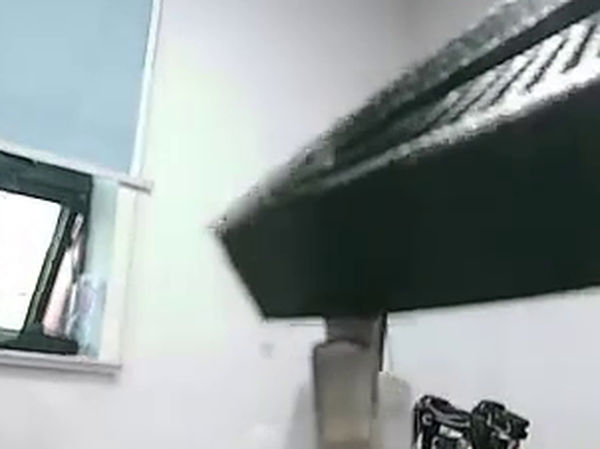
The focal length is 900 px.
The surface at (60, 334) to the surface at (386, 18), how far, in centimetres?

133cm

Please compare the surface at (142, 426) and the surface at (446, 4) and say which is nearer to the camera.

the surface at (142, 426)

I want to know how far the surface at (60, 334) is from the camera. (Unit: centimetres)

191cm

